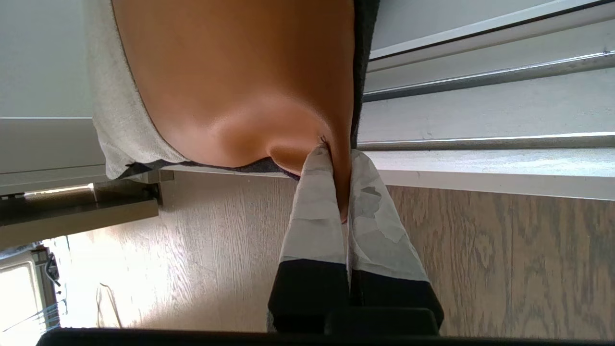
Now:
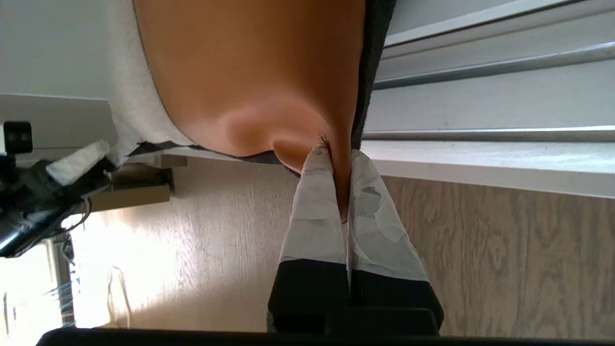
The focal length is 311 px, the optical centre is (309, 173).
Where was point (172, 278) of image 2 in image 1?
[165, 293]
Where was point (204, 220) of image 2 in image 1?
[196, 233]
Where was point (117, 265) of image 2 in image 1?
[105, 282]
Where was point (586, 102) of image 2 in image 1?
[556, 111]
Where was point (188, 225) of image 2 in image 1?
[179, 239]
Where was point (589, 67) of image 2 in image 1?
[556, 80]
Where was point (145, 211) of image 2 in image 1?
[133, 226]
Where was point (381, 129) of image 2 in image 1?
[368, 140]
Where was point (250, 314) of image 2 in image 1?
[247, 324]
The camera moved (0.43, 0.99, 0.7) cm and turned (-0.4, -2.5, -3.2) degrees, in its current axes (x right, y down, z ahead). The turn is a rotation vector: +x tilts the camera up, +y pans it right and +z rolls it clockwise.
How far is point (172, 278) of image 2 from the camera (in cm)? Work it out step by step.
Same point in image 1: (165, 293)
Lens distortion: small
With the camera's turn undone = (165, 293) rotated by (0.4, 2.5, 3.2) degrees = (175, 281)
Shift in x = 175 - 172 = 3 px, too small to triangulate
Estimated depth ~ 85.8 cm
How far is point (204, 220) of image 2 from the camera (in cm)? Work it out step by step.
Same point in image 1: (196, 233)
Lens distortion: small
With the camera's turn undone = (196, 233) rotated by (0.4, 2.5, 3.2) degrees = (208, 224)
Shift in x = 208 - 204 = 4 px, too small to triangulate
Estimated depth ~ 68.1 cm
